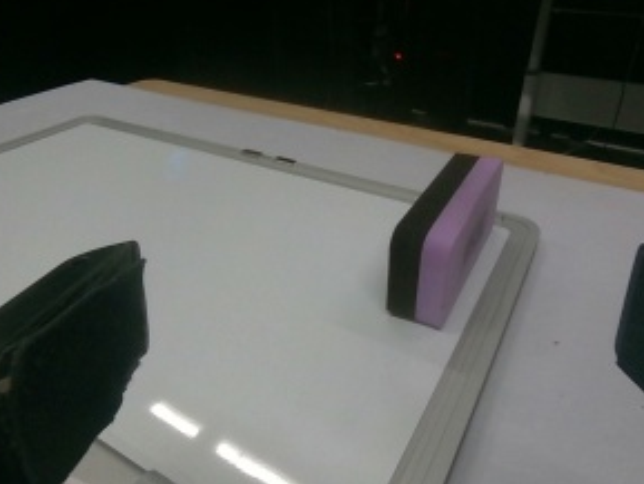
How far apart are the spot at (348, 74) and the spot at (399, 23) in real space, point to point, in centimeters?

35.0

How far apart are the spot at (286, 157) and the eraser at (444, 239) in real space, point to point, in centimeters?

24.2

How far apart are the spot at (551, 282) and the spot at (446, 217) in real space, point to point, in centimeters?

9.5

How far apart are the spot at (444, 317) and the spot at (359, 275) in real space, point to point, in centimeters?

5.9

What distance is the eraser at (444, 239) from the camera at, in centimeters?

21.3

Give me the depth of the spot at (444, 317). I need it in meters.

0.228

